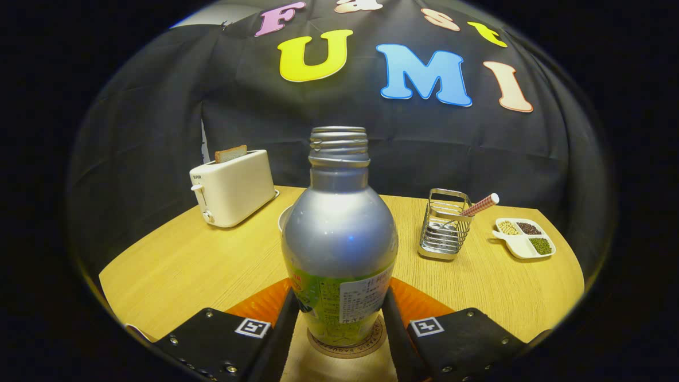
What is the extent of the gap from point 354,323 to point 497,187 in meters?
0.687

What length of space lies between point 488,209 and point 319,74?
2.443ft

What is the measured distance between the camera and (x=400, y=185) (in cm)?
63.6

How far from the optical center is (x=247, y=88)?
650 mm

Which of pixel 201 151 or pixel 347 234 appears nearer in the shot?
pixel 347 234

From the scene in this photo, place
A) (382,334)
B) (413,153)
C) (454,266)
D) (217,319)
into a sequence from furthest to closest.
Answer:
(413,153) > (454,266) > (382,334) > (217,319)

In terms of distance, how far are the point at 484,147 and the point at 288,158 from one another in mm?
735

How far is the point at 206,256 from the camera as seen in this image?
0.947 ft

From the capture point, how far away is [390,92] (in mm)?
525

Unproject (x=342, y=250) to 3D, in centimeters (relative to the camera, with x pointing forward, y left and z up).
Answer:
(7.2, -0.1, -2.7)

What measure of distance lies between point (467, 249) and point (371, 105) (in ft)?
1.808

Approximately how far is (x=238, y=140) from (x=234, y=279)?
76.2 cm

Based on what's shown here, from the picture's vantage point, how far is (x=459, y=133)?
0.496 metres

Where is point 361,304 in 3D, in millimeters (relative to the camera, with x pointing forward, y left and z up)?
(83, -11, -69)

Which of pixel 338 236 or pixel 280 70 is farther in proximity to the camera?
pixel 280 70

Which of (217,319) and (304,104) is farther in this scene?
(304,104)

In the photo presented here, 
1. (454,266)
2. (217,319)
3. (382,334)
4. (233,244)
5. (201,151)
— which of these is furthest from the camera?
(201,151)

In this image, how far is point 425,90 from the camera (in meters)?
0.483

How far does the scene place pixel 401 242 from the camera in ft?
1.041

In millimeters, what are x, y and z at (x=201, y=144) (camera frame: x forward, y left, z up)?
(807, 767, 316)

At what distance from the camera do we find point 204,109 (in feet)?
2.463

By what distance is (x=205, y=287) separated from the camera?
211mm
